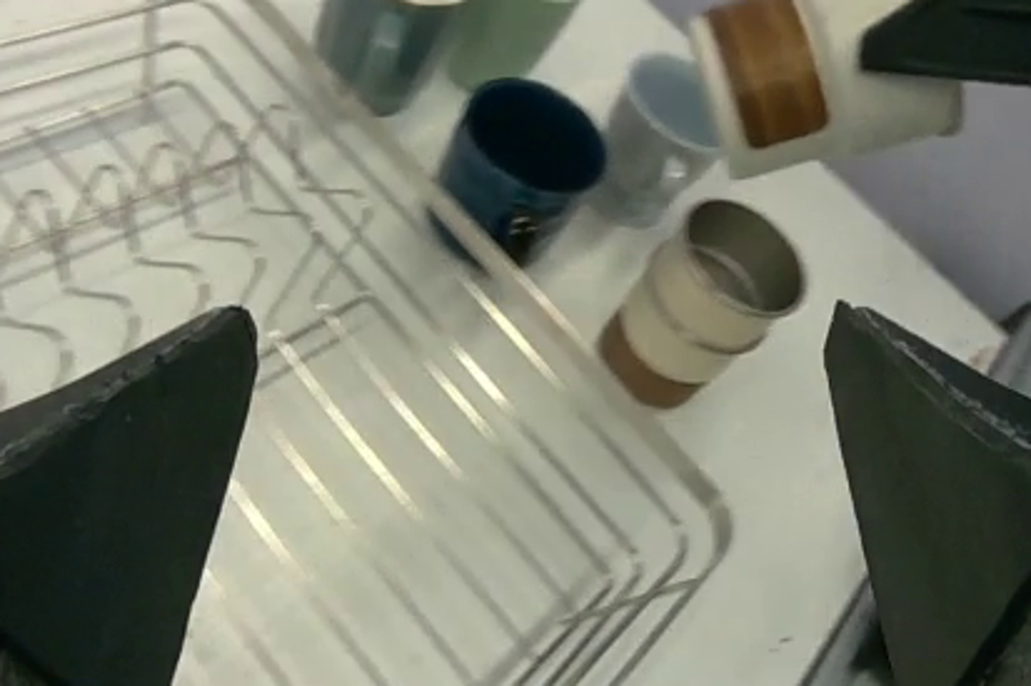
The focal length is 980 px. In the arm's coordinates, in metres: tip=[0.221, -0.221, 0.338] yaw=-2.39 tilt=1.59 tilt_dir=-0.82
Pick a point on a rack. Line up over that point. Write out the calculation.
Rack: at (146, 250)
Where the gripper would land: below the picture
Gap right in the picture ≈ -0.102 m
Gap up in the picture ≈ 0.246 m
Picture right, in the arm's axes = (cos(yaw), sin(yaw)) = (cos(-2.39), sin(-2.39)) = (-0.731, -0.683)
Picture up, in the arm's axes = (-sin(yaw), cos(yaw)) = (0.683, -0.731)
Move = gap right × picture right + gap up × picture up = -0.102 × (-0.731, -0.683) + 0.246 × (0.683, -0.731) = (0.243, -0.110) m
New position = tip + move = (0.221, -0.221) + (0.243, -0.110) = (0.464, -0.331) m
Distance to move = √(0.243² + (-0.110)²) = 0.267 m
Lined up to begin with (within 0.02 m)? 0.267 ≥ 0.02, so no
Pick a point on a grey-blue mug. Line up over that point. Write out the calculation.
Grey-blue mug: at (390, 13)
Where the gripper would land: below the picture
Gap right in the picture ≈ -0.012 m
Gap up in the picture ≈ 0.369 m
Picture right, in the arm's axes = (cos(yaw), sin(yaw)) = (cos(-2.39), sin(-2.39)) = (-0.731, -0.683)
Picture up, in the arm's axes = (-sin(yaw), cos(yaw)) = (0.683, -0.731)
Move = gap right × picture right + gap up × picture up = -0.012 × (-0.731, -0.683) + 0.369 × (0.683, -0.731) = (0.261, -0.262) m
New position = tip + move = (0.221, -0.221) + (0.261, -0.262) = (0.482, -0.483) m
Distance to move = √(0.261² + (-0.262)²) = 0.370 m
Lined up to begin with (within 0.02 m)? 0.370 ≥ 0.02, so no
